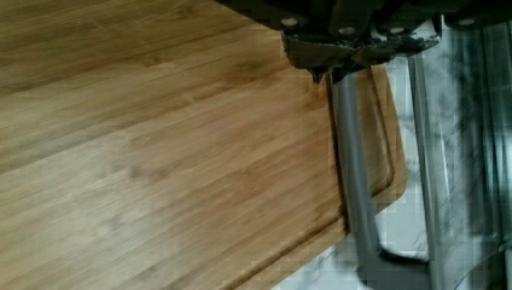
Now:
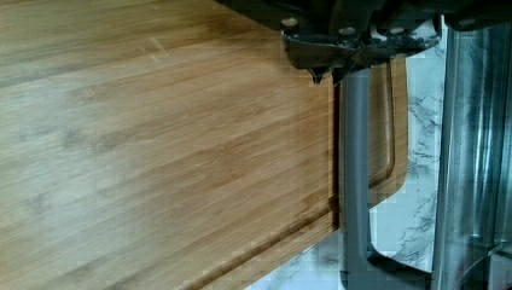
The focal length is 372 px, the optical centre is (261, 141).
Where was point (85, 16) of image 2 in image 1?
[138, 85]
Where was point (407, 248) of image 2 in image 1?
[424, 249]
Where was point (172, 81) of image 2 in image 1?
[202, 124]
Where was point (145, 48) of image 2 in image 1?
[181, 103]
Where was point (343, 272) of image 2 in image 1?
[359, 269]
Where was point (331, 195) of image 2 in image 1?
[340, 203]
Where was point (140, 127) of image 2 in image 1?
[182, 160]
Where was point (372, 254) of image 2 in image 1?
[382, 252]
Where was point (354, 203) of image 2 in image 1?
[359, 207]
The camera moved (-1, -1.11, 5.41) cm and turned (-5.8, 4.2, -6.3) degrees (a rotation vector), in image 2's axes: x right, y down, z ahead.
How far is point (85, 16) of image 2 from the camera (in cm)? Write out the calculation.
Same point in image 1: (138, 85)
Lens distortion: small
Corrected for the turn = (138, 85) rotated by (5.8, -4.2, 6.3) degrees = (113, 28)
Parallax in x = 113 - 85 = 28 px
Pixels from centre = 113 - 261 = -148 px
Depth = (focal length × move right - pixels from centre × move ahead) / parallax = (372 × (-1) - (-148) × 5.41) / 28 = (-372 - (-800.68)) / 28 = 428.68 / 28 = 15.3 cm
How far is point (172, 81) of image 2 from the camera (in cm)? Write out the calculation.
Same point in image 1: (202, 124)
Lens distortion: small
Corrected for the turn = (202, 124) rotated by (5.8, -4.2, 6.3) degrees = (177, 77)
Parallax in x = 177 - 172 = 5 px, too small to triangulate
Depth by eye ≈ 17.6 cm
